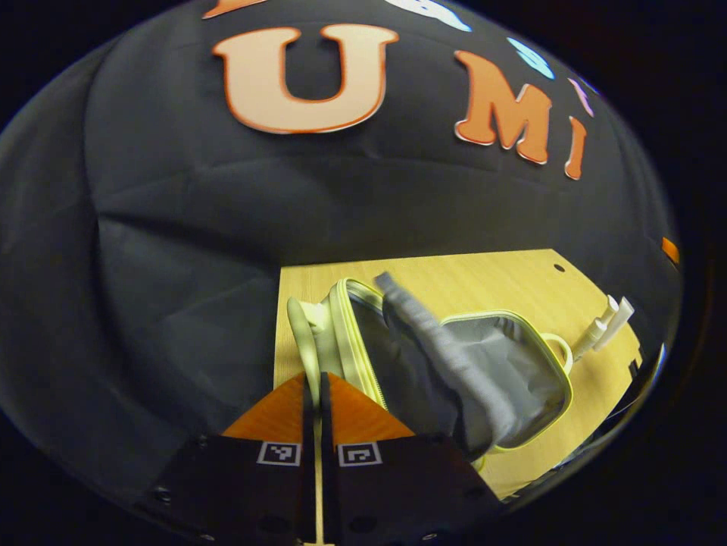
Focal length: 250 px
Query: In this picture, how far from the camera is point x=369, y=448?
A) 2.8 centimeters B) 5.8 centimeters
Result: B
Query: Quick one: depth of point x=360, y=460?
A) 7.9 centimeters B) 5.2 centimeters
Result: B
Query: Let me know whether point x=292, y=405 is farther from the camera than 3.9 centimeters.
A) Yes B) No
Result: A
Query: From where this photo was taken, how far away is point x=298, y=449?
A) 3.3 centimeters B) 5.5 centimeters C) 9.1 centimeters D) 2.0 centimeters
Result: B
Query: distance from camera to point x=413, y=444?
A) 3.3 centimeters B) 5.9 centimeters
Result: B
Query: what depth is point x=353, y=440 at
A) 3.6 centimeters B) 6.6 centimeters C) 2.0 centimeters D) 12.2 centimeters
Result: B
